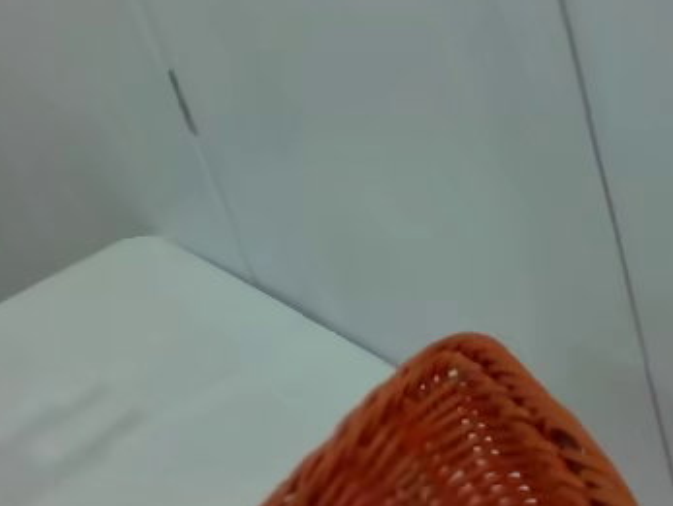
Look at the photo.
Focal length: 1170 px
**How much is the distance from the point at (33, 303) to the point at (123, 105), in cm? Just the number.**
19.1

**Depth to the point at (507, 210), please. Give it in cm. Just the number.**
49.7

**The point at (609, 12) or the point at (123, 105), farther from camera?**
point at (123, 105)

